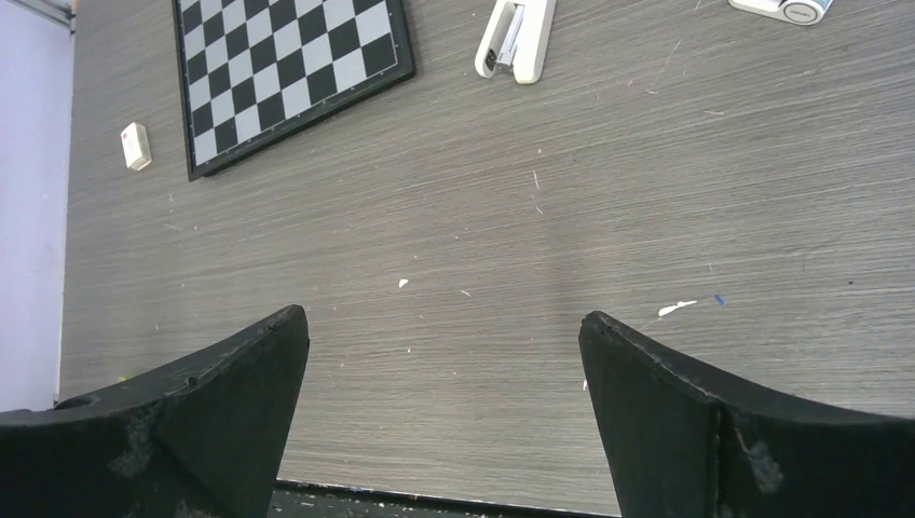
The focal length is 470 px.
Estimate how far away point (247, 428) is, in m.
0.106
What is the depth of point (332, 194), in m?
0.483
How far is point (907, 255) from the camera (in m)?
0.287
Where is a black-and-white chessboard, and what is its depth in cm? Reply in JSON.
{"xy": [284, 59], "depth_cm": 50.1}
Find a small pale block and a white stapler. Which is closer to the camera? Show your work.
Small pale block: pixel (135, 142), depth ≈ 61.3 cm
White stapler: pixel (513, 45), depth ≈ 38.7 cm
Compare the depths: 38.7 < 61.3
Closer to the camera: white stapler
